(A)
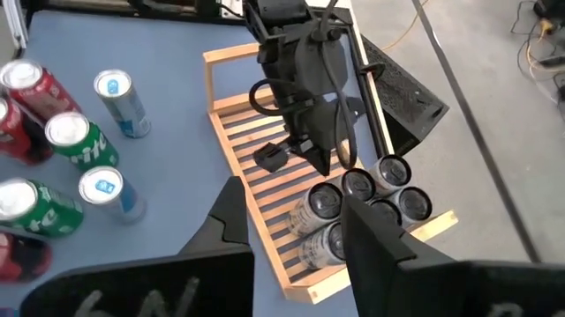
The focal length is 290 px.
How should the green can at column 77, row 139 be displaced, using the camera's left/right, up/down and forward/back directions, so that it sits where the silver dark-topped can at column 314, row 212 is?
333 millimeters right, 101 millimeters down, 5 millimeters back

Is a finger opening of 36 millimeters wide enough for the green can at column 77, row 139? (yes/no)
no

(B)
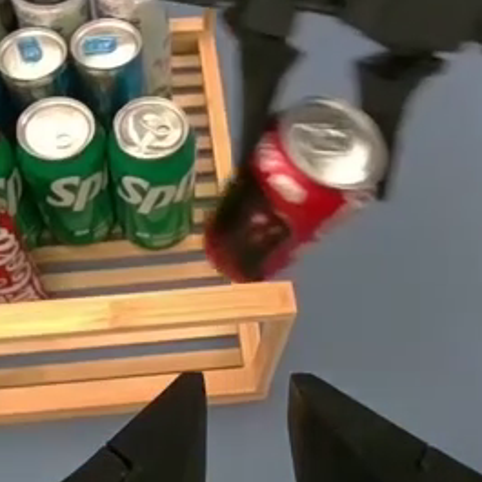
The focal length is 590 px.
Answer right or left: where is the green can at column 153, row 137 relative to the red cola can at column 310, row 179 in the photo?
left

